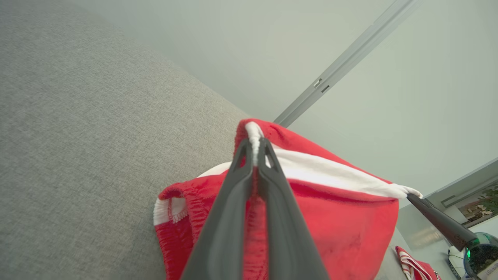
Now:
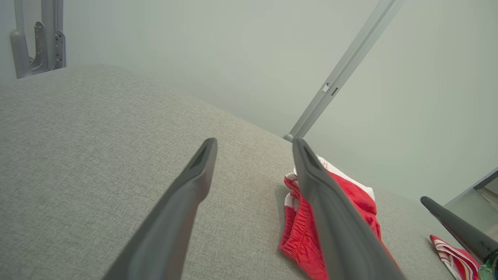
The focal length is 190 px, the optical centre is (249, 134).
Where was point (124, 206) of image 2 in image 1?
[62, 208]
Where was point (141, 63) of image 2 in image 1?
[115, 13]
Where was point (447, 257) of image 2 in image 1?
[409, 269]
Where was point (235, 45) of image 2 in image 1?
[231, 15]
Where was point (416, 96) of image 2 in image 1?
[399, 108]
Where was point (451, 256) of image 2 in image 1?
[412, 269]
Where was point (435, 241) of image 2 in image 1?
[401, 253]
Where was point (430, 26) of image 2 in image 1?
[430, 41]
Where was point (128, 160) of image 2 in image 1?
[77, 138]
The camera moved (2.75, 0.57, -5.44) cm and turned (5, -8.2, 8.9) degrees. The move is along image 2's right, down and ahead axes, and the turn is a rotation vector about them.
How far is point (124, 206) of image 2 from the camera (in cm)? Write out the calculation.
Same point in image 1: (62, 208)
Lens distortion: too large to triangulate
Depth ~ 18.4 cm
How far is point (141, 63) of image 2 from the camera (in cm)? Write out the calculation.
Same point in image 1: (115, 13)
Lens distortion: too large to triangulate
Depth ~ 68.0 cm
